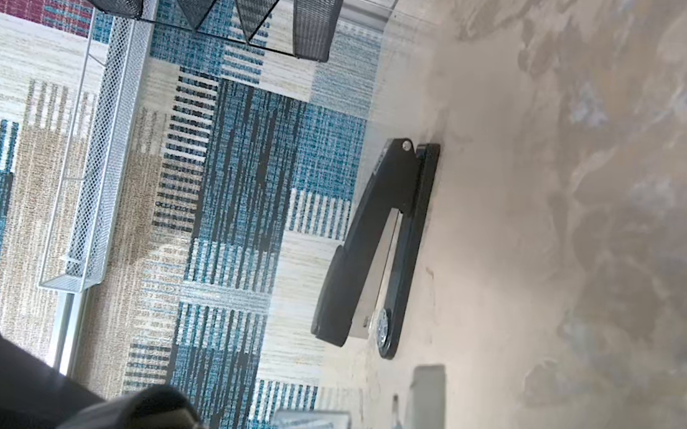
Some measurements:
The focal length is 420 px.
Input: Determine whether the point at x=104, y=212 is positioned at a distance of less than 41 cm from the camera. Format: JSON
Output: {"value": false}
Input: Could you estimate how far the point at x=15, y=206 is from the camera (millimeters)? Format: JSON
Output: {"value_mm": 718}
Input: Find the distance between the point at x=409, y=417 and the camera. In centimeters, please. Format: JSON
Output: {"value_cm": 7.7}
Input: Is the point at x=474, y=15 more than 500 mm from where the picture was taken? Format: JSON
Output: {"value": false}
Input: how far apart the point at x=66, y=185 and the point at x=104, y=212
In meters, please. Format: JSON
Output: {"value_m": 0.079}
